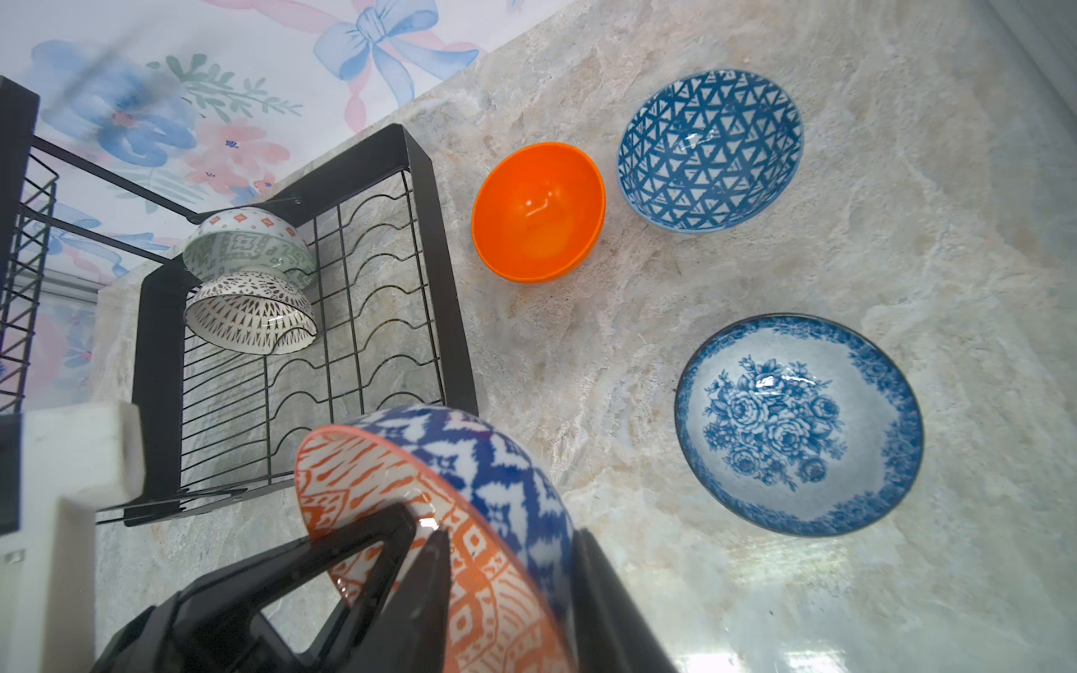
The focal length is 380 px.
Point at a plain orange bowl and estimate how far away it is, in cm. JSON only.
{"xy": [540, 204], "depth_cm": 33.1}
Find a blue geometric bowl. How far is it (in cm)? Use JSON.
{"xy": [708, 155], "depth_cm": 30.4}
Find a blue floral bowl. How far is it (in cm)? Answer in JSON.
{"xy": [794, 412], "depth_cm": 25.3}
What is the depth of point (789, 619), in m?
0.241
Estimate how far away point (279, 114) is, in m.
0.464
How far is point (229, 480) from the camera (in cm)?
44.2
